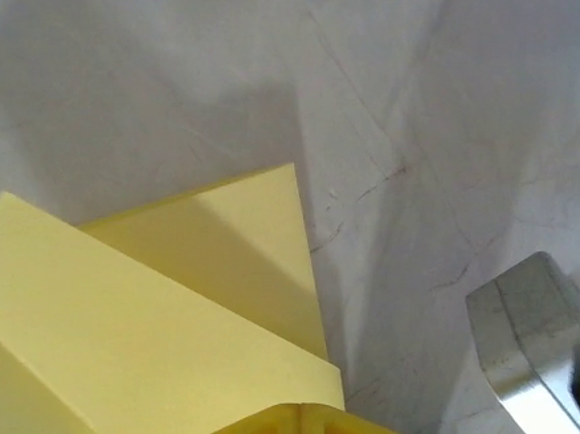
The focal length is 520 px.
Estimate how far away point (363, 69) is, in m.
0.151
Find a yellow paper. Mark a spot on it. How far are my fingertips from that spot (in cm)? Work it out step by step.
Where the fingertips would meet: pixel (300, 433), depth ≈ 9.3 cm
Yellow paper: pixel (154, 364), depth ≈ 9.9 cm
Forward = object depth - fingertip depth = 9.9 - 9.3 = 0.6 cm
Right of the fingertips ≈ -2.8 cm
Down from the fingertips ≈ -1.1 cm
Distance = √(forward² + right² + down²) = √(0.6² + (-2.8)² + (-1.1)²) = 3.1 cm
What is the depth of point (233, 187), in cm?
12.2
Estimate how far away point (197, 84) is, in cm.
11.4
